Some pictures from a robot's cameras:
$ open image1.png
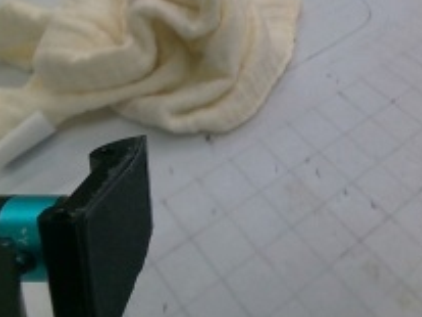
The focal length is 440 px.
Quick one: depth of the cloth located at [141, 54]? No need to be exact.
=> Approximately 22cm.
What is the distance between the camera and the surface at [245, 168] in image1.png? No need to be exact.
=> Approximately 22cm.
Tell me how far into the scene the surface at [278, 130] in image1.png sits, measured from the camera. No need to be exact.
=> Approximately 24cm.
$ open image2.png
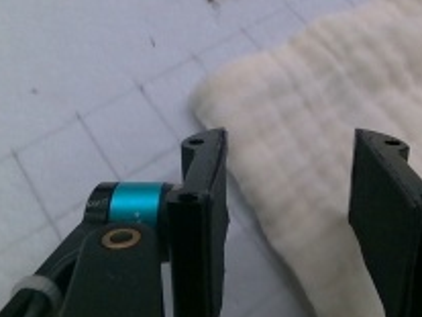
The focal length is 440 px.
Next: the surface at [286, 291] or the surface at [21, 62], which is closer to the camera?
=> The surface at [286, 291].
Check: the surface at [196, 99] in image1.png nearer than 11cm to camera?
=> No.
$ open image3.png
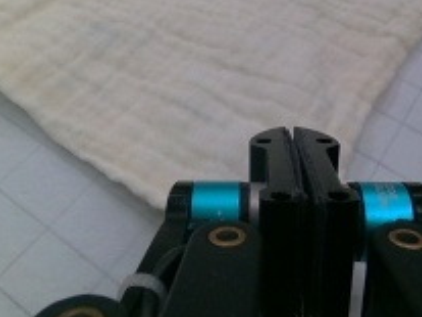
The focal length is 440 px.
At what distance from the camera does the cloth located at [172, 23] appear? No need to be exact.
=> Approximately 18cm.
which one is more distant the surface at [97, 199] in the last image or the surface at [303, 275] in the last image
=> The surface at [97, 199] in the last image.
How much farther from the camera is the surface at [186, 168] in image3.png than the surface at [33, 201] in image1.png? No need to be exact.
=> 6cm.
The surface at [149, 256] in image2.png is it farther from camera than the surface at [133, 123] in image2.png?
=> No.
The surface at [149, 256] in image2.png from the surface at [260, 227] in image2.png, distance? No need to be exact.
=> Approximately 5cm.
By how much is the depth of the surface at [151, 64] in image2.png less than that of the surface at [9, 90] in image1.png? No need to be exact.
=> 9cm.
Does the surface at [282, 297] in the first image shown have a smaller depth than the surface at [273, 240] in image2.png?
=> No.
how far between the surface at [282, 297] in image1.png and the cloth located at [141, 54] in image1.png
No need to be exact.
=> Approximately 13cm.
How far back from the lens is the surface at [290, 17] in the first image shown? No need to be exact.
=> Approximately 29cm.
